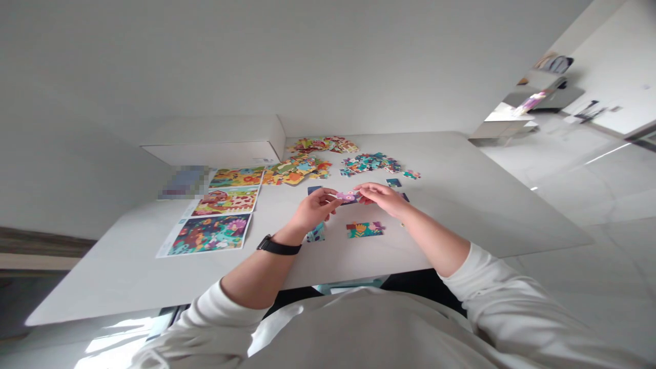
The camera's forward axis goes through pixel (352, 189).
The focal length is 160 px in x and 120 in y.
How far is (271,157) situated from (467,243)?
2.123ft

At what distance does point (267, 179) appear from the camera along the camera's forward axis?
21.06 inches

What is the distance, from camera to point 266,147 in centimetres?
56.7

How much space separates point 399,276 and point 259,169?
71.2cm

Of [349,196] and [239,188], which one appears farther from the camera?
[239,188]

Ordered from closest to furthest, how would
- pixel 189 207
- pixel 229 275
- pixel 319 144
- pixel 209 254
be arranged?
pixel 229 275, pixel 209 254, pixel 189 207, pixel 319 144

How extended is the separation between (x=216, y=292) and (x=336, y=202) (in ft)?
0.923

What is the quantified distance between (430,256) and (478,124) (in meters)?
0.871

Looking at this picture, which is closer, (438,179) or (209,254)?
(209,254)

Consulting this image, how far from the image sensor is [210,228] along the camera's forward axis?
1.373 ft

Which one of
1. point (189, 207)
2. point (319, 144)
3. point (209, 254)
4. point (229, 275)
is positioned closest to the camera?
point (229, 275)

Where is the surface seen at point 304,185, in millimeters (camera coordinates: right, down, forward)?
(-158, -18, 530)

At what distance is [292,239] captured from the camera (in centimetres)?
32.2

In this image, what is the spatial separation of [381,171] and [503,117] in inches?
91.04

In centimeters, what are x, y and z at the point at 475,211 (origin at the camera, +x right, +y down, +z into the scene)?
(36.2, 8.5, 47.4)

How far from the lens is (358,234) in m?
0.414

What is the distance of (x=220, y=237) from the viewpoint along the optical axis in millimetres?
404

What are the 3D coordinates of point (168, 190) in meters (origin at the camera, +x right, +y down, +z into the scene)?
(-0.562, 0.004, 0.492)

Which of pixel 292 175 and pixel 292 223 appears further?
pixel 292 175

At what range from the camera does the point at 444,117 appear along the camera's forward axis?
2.529ft

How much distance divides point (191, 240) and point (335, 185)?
41.2cm

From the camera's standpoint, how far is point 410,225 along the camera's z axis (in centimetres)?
35.9

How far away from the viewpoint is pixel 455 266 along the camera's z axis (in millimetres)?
310
